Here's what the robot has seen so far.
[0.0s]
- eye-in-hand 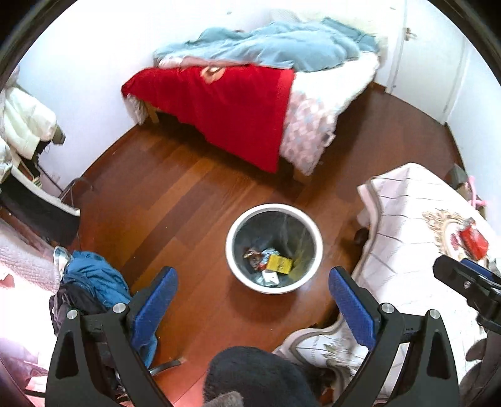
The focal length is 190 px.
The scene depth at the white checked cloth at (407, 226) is 12.0 in.
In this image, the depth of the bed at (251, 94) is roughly 25.1 in.
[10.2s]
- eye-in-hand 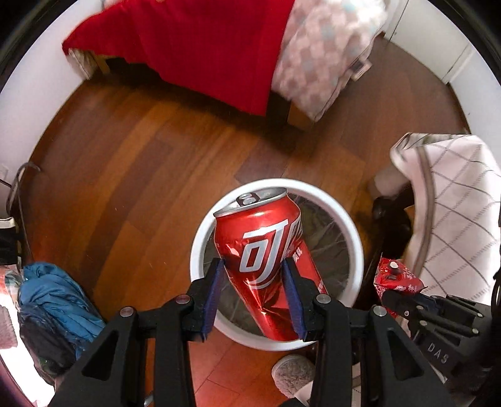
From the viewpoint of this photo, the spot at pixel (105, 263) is 19.5 in away.
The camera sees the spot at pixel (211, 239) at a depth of 10.8 in.
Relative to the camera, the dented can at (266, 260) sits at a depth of 4.3 in.
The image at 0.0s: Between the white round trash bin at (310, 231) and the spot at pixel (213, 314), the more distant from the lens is the spot at pixel (213, 314).
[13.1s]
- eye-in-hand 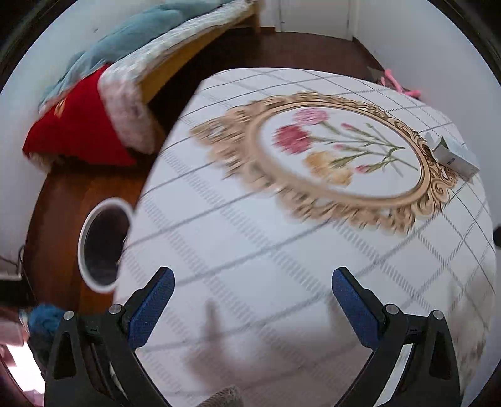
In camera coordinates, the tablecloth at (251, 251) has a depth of 6.7 in.
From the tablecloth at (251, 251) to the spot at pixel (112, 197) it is 36.1 in.
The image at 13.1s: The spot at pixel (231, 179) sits 7.9 in from the camera.
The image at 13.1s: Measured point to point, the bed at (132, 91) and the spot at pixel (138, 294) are 23.2 in apart.
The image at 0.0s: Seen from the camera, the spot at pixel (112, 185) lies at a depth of 41.0 in.
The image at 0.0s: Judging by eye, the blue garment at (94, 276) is 20.4 in from the camera.
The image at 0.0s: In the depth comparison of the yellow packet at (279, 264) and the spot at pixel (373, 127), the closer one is the yellow packet at (279, 264).
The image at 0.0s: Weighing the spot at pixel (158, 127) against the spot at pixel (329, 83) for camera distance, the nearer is the spot at pixel (329, 83).
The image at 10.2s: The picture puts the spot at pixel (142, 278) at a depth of 19.3 in.
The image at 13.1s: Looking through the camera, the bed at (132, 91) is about 15.7 in away.
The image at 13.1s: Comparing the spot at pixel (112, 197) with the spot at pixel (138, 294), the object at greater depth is the spot at pixel (112, 197).
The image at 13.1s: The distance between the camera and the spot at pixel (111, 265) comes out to 18.7 in.
